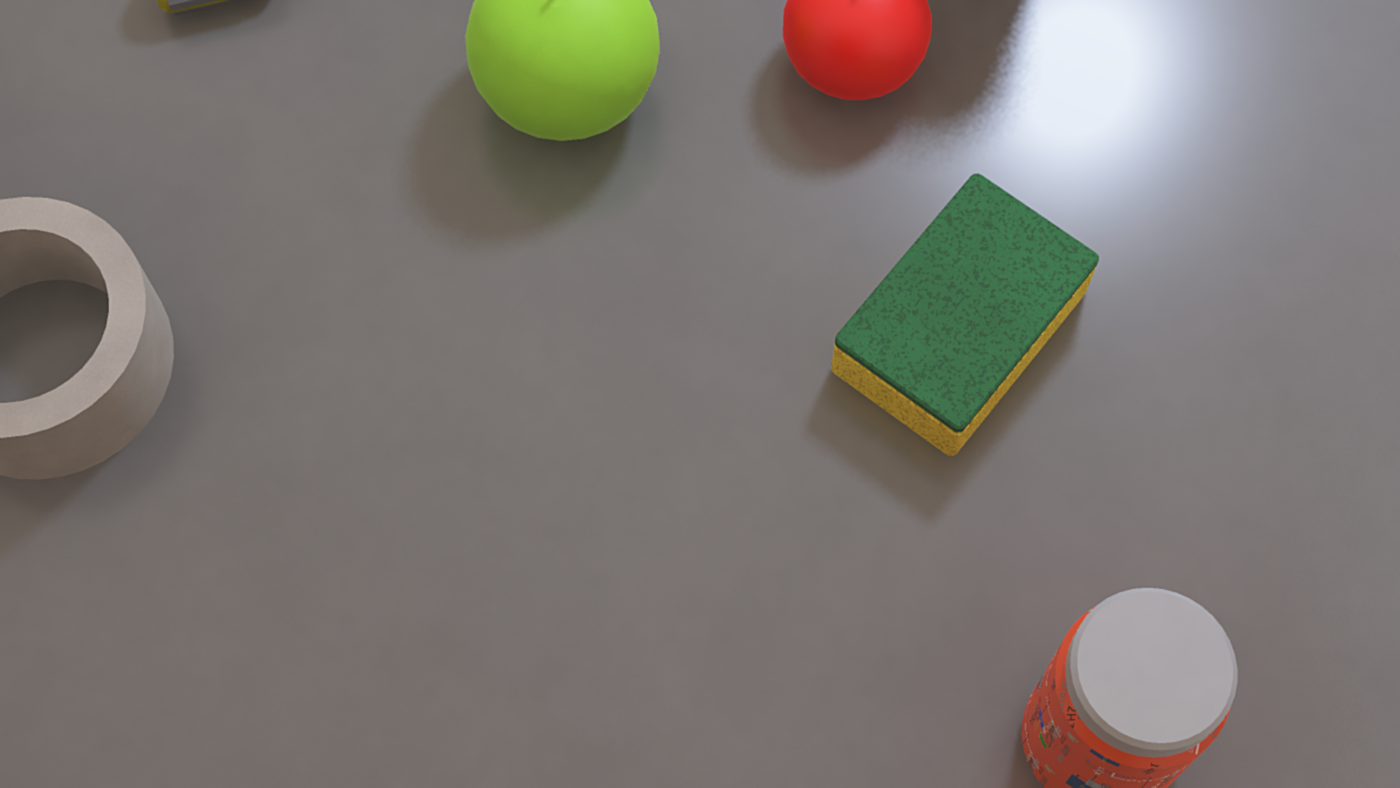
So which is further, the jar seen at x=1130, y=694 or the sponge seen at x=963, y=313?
the sponge
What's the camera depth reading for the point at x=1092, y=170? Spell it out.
ninety-two centimetres
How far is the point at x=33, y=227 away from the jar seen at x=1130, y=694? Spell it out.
forty-seven centimetres
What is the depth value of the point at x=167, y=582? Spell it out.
eighty-five centimetres
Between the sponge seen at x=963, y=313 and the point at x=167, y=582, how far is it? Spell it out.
thirty-four centimetres
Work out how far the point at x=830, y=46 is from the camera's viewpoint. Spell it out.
eighty-eight centimetres
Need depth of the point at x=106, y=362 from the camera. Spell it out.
eighty-three centimetres
